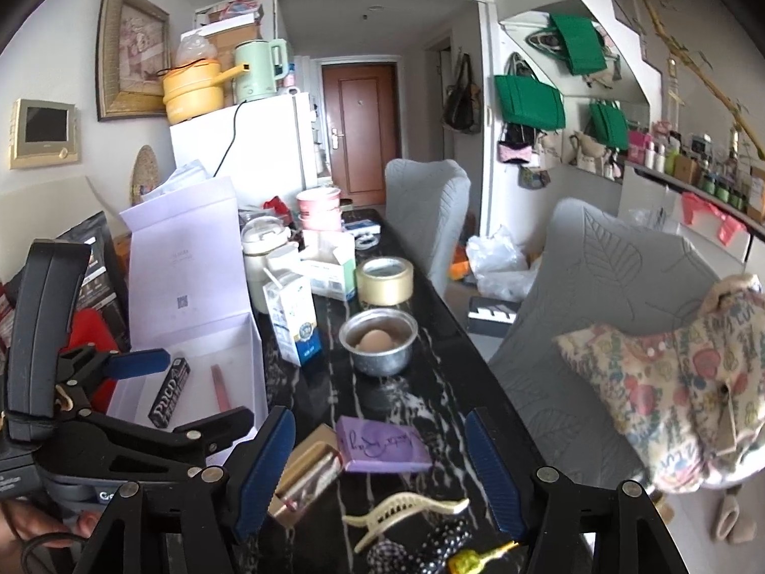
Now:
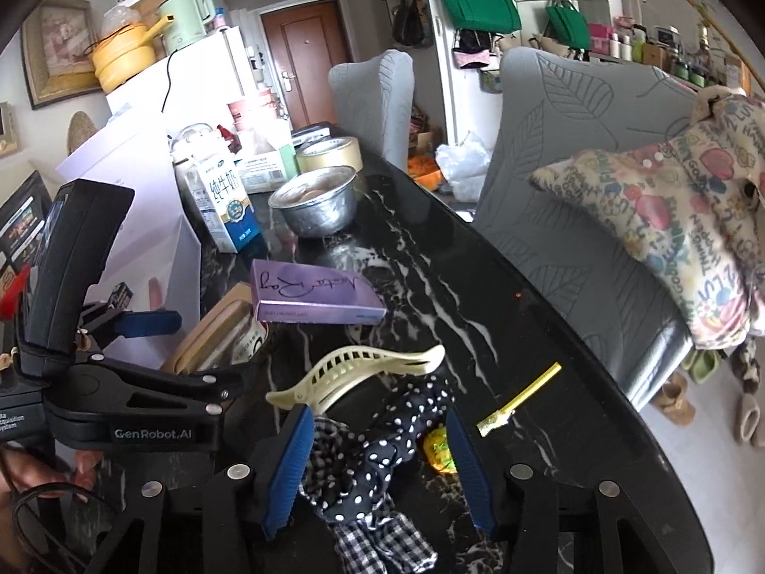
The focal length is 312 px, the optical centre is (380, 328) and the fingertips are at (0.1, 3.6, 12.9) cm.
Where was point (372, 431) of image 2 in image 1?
[423, 556]
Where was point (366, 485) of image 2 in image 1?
out of view
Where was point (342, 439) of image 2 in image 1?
[402, 557]
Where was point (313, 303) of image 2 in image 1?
[386, 461]
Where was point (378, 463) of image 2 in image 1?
out of view
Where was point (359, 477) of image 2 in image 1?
out of view
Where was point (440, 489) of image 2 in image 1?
out of view
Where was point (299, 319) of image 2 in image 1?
[373, 470]
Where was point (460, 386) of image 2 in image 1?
[475, 524]
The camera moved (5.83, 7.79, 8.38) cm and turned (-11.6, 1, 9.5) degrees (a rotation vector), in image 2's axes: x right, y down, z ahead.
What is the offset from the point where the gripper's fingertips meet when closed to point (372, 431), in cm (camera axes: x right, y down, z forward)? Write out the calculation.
Same point in image 1: (423, 556)
Lens distortion: too large to triangulate
Depth by eye ≈ 13.7 cm
Right of the camera ≈ -0.4 cm
Down from the camera ≈ 4.7 cm
Offset = (right, down, depth) - fingertips = (-0.4, 4.7, 13.7) - (0.1, 3.6, 12.9) = (-0.5, 1.1, 0.8) cm
If I closed now, would that point be between the fingertips? maybe
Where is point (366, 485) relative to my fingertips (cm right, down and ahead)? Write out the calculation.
Same point in image 1: out of view, so can't triangulate
Depth by eye ≈ 12.0 cm
Right of the camera ≈ -0.6 cm
Down from the camera ≈ 6.7 cm
Offset = (right, down, depth) - fingertips = (-0.6, 6.7, 12.0) - (0.1, 3.6, 12.9) = (-0.7, 3.1, -0.9) cm
If I closed now, would that point be between the fingertips? no
